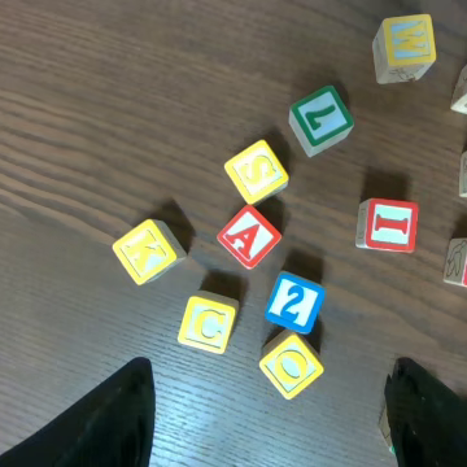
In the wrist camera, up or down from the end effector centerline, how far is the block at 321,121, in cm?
up: 2.1
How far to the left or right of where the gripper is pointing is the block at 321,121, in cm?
right: 3.3
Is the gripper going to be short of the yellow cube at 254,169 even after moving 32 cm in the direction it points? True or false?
false
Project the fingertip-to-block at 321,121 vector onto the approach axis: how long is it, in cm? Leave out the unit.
19.0
